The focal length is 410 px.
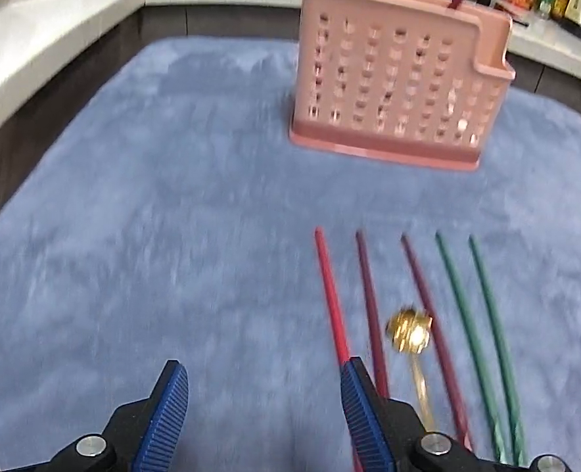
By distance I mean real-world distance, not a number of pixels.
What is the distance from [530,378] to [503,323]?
4.3 cm

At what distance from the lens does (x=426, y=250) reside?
282mm

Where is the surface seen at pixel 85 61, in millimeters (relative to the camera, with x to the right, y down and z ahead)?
(-281, -250, 475)

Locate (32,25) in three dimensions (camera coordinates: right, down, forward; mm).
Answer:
(-367, -316, 443)

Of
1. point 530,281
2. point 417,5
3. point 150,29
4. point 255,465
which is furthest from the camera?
point 150,29

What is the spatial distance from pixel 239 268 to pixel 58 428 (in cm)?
14.9

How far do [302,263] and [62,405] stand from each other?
17.3cm

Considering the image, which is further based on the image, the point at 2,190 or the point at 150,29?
the point at 150,29

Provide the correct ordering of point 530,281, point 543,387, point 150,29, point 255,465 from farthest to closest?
point 150,29 > point 530,281 > point 543,387 > point 255,465

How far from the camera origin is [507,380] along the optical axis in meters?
0.217

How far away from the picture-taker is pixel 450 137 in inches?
13.09

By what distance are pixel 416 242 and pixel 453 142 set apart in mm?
116

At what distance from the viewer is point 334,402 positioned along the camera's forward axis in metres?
0.203

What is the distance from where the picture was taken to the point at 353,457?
0.183 m

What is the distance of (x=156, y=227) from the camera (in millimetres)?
276

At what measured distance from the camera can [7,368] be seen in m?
0.191

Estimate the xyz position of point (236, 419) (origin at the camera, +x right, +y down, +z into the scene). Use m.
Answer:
(-0.027, 0.094, 0.193)

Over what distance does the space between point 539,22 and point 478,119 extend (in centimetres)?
82.7

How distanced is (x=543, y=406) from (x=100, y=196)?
1.159 ft

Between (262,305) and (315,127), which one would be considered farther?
(315,127)

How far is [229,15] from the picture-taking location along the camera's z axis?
64.9 cm

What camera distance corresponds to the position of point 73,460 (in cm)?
6.4

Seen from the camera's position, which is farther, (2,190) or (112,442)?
(2,190)
